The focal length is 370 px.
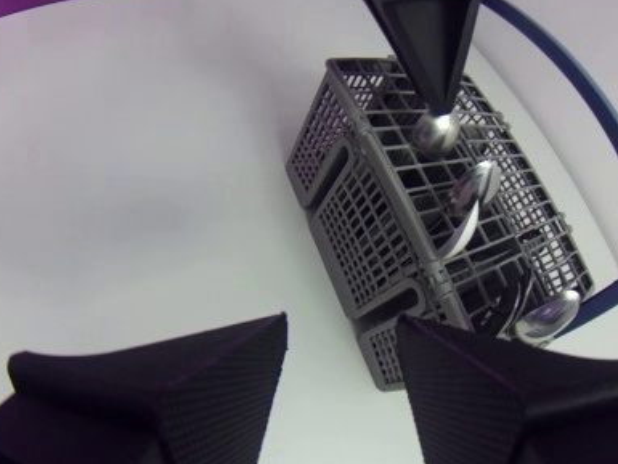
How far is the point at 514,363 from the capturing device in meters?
0.07

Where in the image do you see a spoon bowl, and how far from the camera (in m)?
(434, 130), 0.192 m

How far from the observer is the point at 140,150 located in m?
0.28

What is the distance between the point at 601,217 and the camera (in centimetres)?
47.6

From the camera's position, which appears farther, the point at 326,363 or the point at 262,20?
the point at 262,20

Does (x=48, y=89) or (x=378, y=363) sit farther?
(x=48, y=89)

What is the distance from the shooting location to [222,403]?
0.261ft

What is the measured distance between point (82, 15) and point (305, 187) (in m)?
0.38

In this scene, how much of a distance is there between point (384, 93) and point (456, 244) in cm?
11.6

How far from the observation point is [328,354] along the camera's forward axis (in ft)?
0.84

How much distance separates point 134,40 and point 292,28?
209 millimetres

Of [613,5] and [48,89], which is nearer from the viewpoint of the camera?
[48,89]

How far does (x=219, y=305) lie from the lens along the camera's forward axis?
24.9cm

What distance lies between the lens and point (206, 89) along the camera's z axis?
0.34m

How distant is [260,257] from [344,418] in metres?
0.13

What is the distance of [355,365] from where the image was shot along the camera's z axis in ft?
0.84

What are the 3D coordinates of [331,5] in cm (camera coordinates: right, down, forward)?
(2.7, -35.9, 49.9)

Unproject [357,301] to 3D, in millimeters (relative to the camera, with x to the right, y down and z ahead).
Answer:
(34, 50, 258)
